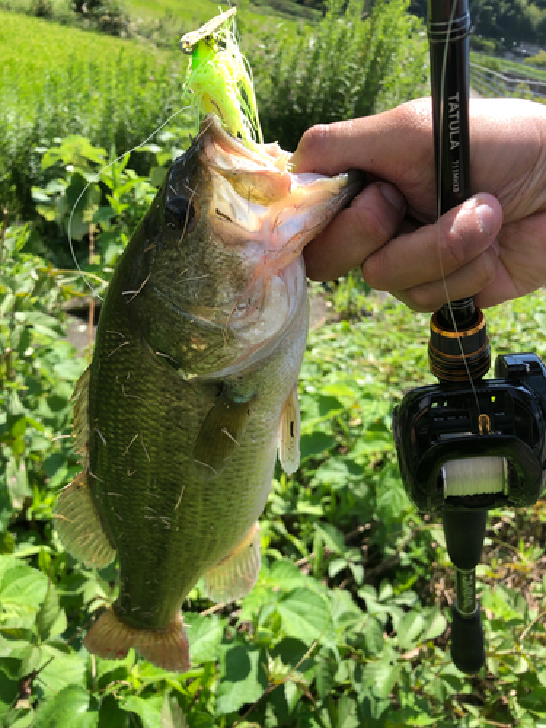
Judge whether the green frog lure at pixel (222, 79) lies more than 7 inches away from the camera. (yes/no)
Yes.
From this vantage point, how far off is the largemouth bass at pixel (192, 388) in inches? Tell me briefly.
18.8 inches from the camera.
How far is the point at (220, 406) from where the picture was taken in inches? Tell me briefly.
I'd say 18.8 inches.
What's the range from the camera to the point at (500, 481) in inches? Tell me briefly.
18.5 inches, roughly.
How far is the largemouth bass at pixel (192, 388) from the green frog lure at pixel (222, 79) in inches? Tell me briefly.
Somewhere around 7.2 inches.
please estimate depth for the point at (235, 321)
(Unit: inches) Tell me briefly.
The camera is 18.0 inches from the point at (235, 321).
